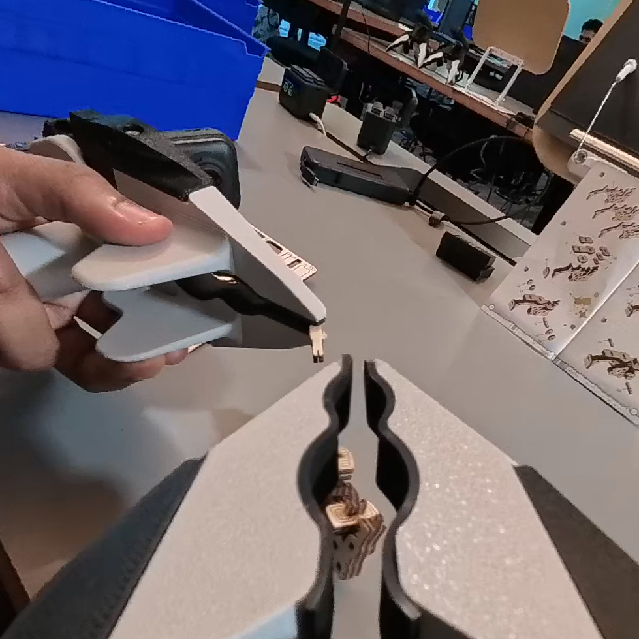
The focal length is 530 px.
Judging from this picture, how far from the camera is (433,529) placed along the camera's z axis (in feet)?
0.247

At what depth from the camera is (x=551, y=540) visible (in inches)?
2.84

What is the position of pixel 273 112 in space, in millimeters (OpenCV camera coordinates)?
(-59, -294, 855)

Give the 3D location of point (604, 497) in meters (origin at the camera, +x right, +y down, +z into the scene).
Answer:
(0.189, 0.117, 0.315)

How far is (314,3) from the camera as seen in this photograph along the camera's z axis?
2.588m

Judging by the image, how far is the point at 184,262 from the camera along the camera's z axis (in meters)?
0.182

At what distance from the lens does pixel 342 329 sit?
393 millimetres

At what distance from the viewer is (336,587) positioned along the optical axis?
0.689 ft

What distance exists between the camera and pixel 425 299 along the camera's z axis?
481mm

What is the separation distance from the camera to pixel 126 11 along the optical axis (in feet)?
1.716

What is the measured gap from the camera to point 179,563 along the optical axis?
0.237 feet

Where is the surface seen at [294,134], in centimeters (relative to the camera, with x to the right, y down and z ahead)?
(-2.8, -24.5, 79.2)

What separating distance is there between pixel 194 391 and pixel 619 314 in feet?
1.183
